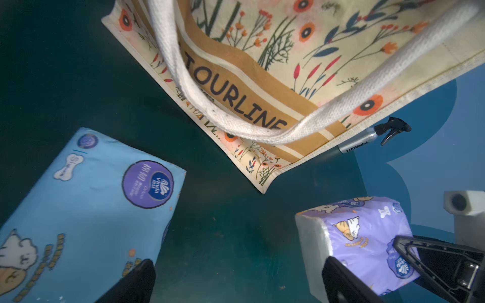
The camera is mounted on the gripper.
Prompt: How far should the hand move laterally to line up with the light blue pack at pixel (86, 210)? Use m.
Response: left by 0.115 m

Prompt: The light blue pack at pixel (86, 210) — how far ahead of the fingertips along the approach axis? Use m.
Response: 0.034 m

